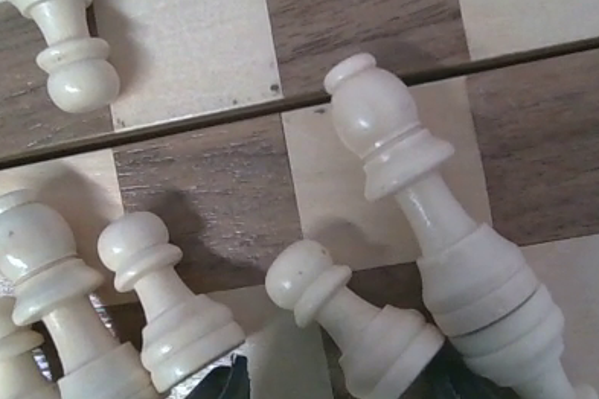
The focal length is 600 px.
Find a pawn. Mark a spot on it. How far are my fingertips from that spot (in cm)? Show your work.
Where the fingertips would meet: at (337, 395), depth ≈ 9.6 cm
Pawn: at (389, 344), depth ≈ 8.7 cm
Ahead = object depth - fingertip depth = 8.7 - 9.6 = -0.9 cm
Right of the fingertips ≈ 0.7 cm
Down from the fingertips ≈ -1.0 cm
Distance = √(ahead² + right² + down²) = √((-0.9)² + 0.7² + (-1.0)²) = 1.5 cm
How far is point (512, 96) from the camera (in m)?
0.094
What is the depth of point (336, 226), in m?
0.099
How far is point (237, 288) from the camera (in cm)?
10.2
